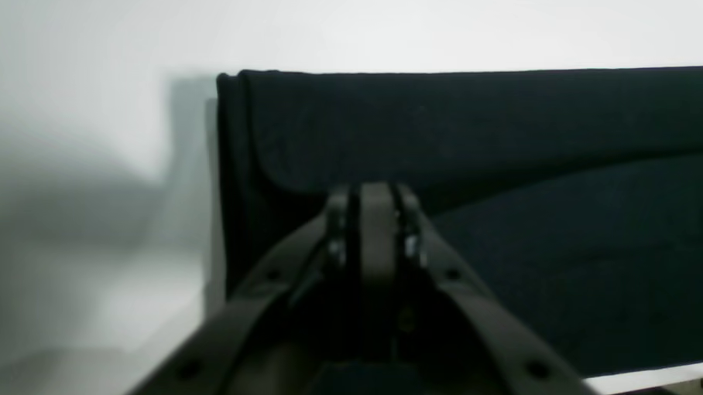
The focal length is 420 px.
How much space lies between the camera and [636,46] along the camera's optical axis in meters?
0.24

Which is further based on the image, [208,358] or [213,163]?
[213,163]

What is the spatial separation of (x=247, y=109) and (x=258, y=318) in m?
0.15

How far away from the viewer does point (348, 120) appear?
0.21 m

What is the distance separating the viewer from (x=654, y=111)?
240 mm

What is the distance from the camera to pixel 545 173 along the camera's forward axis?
0.21m

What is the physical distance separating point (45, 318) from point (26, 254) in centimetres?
3.0

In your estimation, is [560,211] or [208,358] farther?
[560,211]

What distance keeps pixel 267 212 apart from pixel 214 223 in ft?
0.10

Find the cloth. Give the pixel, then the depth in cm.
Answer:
(560, 134), 22.8 cm

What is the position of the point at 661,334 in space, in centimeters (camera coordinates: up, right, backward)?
(-7.5, 16.9, -21.8)

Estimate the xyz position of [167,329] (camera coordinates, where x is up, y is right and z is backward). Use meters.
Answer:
(-0.062, -0.086, -0.198)

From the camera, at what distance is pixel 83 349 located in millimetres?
193

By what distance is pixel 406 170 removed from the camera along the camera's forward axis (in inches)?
7.94

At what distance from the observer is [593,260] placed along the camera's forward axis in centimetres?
21.2

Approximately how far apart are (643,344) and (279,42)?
24.6cm

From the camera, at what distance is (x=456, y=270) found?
0.09 m
